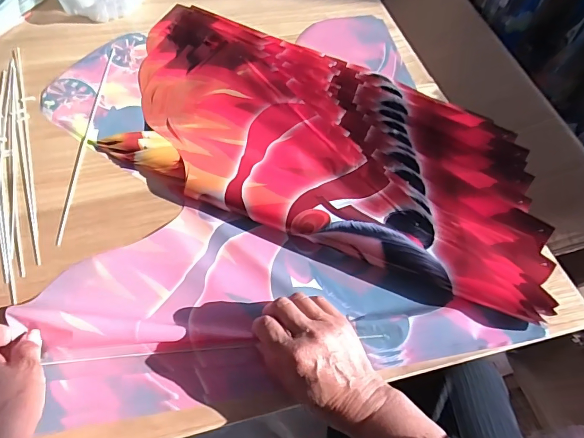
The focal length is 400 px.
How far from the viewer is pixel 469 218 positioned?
18.51 inches

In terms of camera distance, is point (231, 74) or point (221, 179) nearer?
point (221, 179)

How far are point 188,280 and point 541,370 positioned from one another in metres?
0.520

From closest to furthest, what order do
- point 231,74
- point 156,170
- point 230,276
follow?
point 230,276
point 156,170
point 231,74

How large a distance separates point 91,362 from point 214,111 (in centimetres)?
34.4

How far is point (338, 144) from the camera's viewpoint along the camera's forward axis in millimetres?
498

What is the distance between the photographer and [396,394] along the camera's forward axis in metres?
0.339

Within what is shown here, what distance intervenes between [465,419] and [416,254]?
0.554 ft

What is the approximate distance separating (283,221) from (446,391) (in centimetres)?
24.6

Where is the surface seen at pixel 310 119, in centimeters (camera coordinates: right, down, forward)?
(2.2, -12.8, 51.4)

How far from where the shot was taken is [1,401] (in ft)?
0.854

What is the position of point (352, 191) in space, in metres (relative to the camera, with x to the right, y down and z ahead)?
(0.069, -0.032, 0.474)

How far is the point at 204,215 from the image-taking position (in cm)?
45.5

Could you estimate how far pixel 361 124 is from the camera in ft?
1.741

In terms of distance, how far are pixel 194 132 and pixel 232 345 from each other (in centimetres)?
27.3

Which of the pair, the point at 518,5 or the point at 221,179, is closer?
the point at 221,179

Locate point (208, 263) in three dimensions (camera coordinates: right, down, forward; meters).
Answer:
(-0.092, 0.049, 0.425)

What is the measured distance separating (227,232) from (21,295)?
0.223 m

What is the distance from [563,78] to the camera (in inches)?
30.50

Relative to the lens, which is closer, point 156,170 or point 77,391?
point 77,391

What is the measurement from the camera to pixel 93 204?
443mm

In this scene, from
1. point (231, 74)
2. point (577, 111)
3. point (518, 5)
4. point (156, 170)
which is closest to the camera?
point (156, 170)

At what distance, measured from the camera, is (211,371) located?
37.1cm
